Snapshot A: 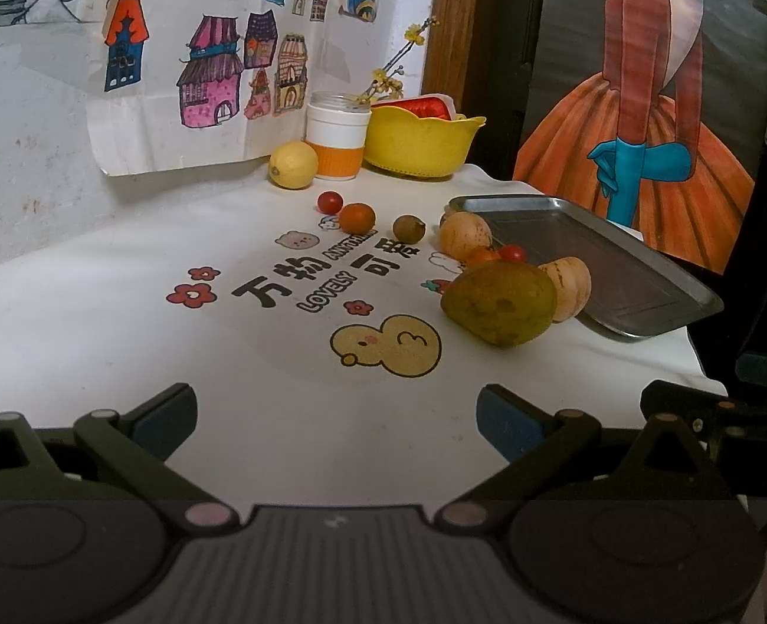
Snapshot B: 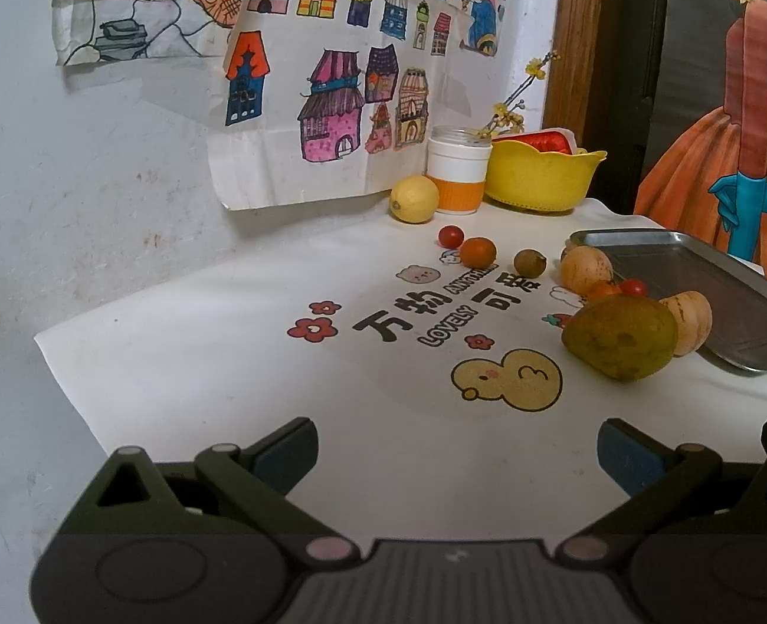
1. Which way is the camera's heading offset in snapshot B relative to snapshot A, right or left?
left
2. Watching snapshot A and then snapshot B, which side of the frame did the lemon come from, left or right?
left
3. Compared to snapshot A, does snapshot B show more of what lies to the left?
yes
